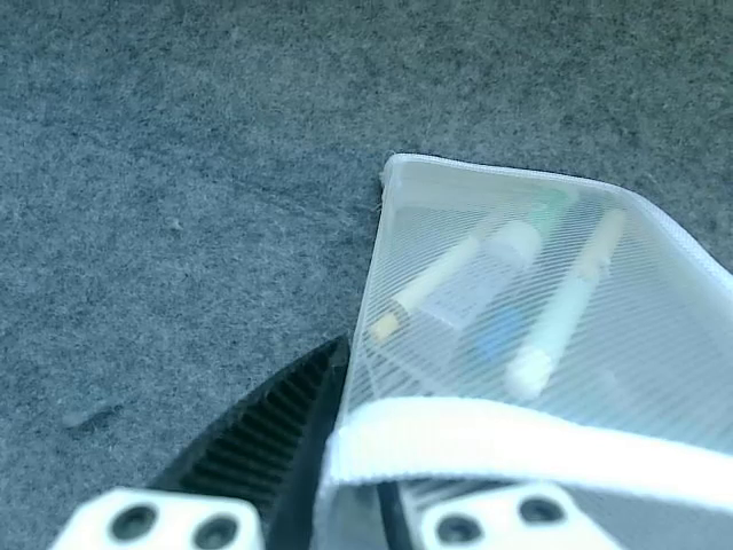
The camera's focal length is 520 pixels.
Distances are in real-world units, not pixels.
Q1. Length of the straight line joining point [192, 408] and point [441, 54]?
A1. It comes to 23.1 cm.

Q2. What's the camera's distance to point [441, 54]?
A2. Its depth is about 28.8 cm.

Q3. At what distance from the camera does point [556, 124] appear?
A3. Its depth is about 27.7 cm.

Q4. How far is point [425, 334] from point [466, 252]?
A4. Around 4.5 cm.

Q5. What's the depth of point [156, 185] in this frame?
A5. Somewhere near 28.3 cm.

